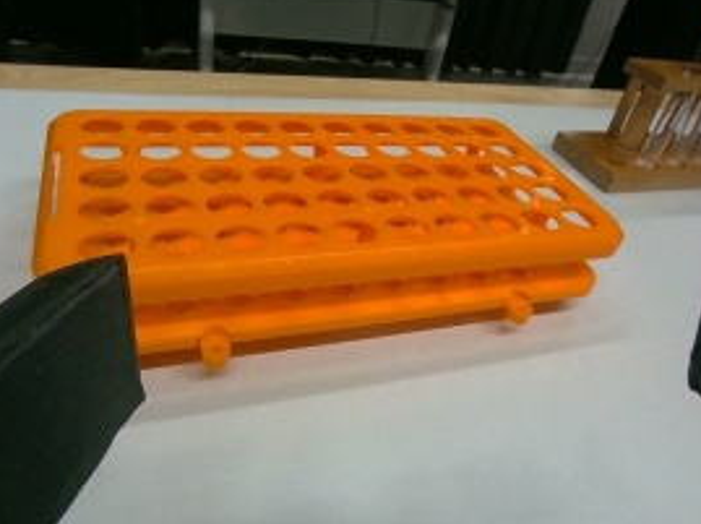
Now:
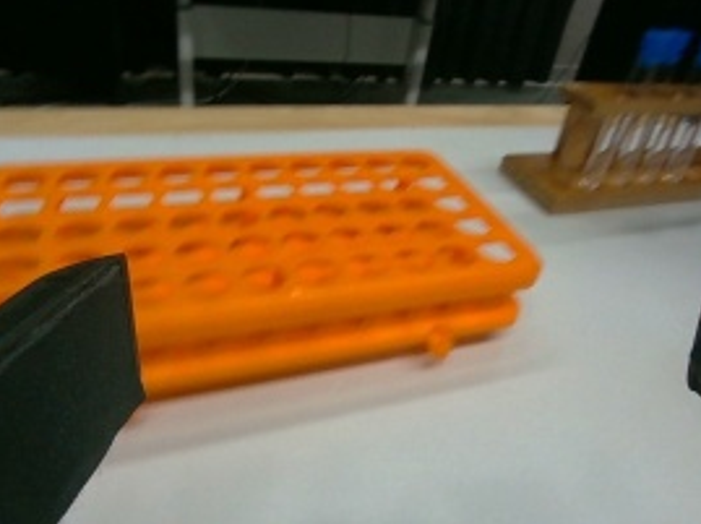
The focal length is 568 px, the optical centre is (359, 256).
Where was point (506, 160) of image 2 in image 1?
[560, 137]
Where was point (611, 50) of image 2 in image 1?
[637, 43]
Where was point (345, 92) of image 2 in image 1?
[362, 76]
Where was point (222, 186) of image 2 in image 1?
[299, 143]
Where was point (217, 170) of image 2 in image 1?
[292, 127]
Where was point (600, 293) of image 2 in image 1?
[663, 270]
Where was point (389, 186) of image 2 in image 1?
[460, 151]
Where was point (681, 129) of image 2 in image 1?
out of view
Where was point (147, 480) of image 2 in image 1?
[239, 428]
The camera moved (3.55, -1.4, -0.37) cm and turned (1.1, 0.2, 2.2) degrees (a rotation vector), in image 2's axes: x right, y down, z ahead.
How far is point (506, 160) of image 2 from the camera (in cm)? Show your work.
In image 1: (560, 137)
Lens distortion: small
Without the rotation = (560, 137) rotated by (-1.1, -0.2, -2.2) degrees = (553, 141)
Parallax in x = 553 - 506 = 47 px
Pixels from centre = 553 - 359 = 194 px
Depth = (focal length × move right - pixels from centre × move ahead) / parallax = (568 × 3.55 - 194 × (-0.37)) / 47 = (2016.4 - (-71.78)) / 47 = 2088.18 / 47 = 44.4 cm
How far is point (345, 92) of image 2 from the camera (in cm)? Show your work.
In image 1: (362, 76)
Lens distortion: small
Without the rotation = (362, 76) rotated by (-1.1, -0.2, -2.2) degrees = (353, 88)
Parallax in x = 353 - 345 = 8 px, too small to triangulate
Depth by eye ≈ 224.3 cm
